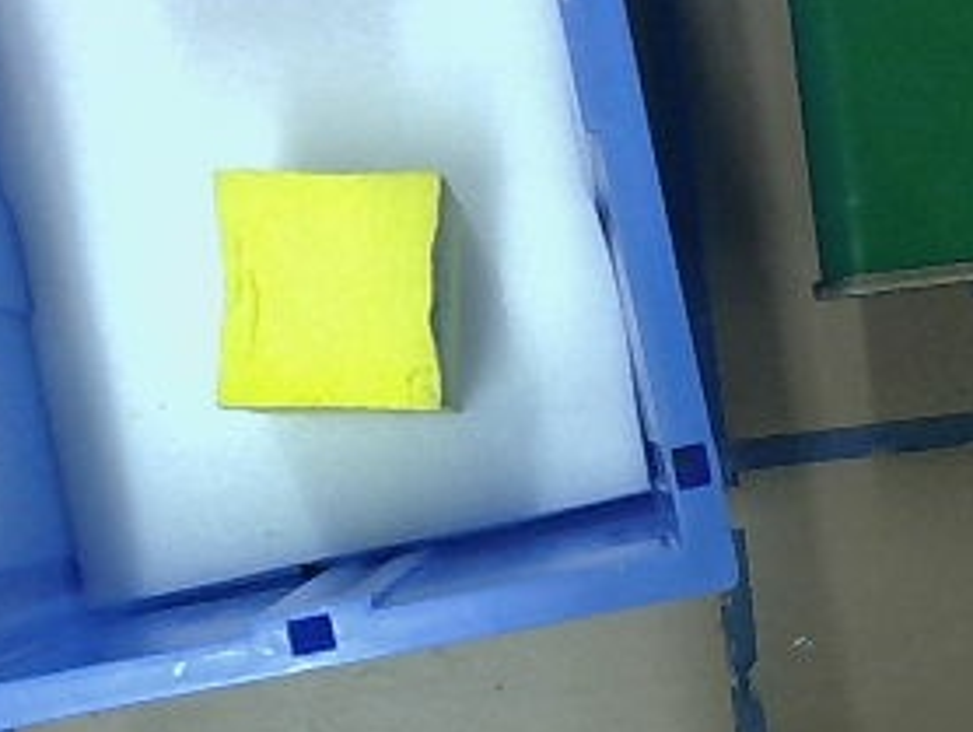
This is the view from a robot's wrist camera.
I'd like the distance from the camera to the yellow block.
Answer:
17.3 inches
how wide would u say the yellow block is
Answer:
2.2 inches
